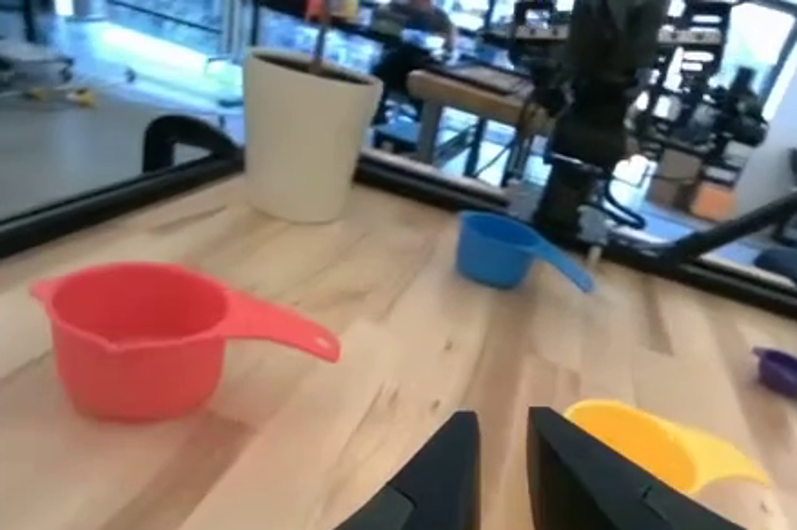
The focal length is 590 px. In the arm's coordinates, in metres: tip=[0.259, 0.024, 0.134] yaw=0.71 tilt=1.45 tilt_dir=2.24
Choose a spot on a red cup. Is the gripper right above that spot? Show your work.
Red cup: pixel (144, 316)
Going straight down, the gripper lands: below the image
Gap right in the image ~ -0.158 m
Gap up in the image ~ 0.216 m
Image right, in the arm's axes = (cos(yaw), sin(yaw)) = (cos(0.71), sin(0.71)) = (0.758, 0.652)
Image up, in the arm's axes = (-sin(yaw), cos(yaw)) = (-0.652, 0.758)
Move = gap right * image right + gap up * image up = -0.158 * (0.758, 0.652) + 0.216 * (-0.652, 0.758) = (-0.261, 0.061) m
Goal = tip + move = (0.259, 0.024) + (-0.261, 0.061) = (-0.002, 0.085) m
Distance to move = sqrt((-0.261)**2 + 0.061**2) = 0.268 m
Lined up (within 0.02 m)? 0.268 >= 0.02, so no
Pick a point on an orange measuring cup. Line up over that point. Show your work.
Orange measuring cup: pixel (688, 460)
Going straight down, the gripper lands: below the image
Gap right in the image ~ 0.158 m
Gap up in the image ~ 0.169 m
Image right, in the arm's axes = (cos(yaw), sin(yaw)) = (cos(0.71), sin(0.71)) = (0.758, 0.652)
Image up, in the arm's axes = (-sin(yaw), cos(yaw)) = (-0.652, 0.758)
Move = gap right * image right + gap up * image up = 0.158 * (0.758, 0.652) + 0.169 * (-0.652, 0.758) = (0.010, 0.231) m
Goal = tip + move = (0.259, 0.024) + (0.010, 0.231) = (0.269, 0.255) m
Distance to move = sqrt(0.010**2 + 0.231**2) = 0.231 m
Lined up already (within 0.02 m)? 0.231 >= 0.02, so no
